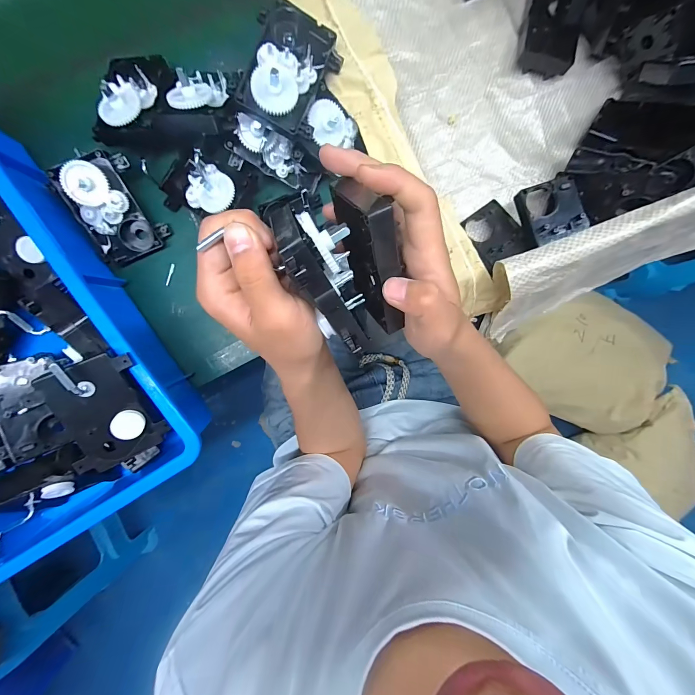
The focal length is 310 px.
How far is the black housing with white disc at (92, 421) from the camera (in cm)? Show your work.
Endpoints: (76, 363), (125, 462)
Physical size ≈ 10.0 cm
Apparent size = √((125 − 76)² + (462 − 363)²) = 110 px
Depth = focal length × physical size / apparent size = 310 × 10.0 / 110 = 28.2 cm
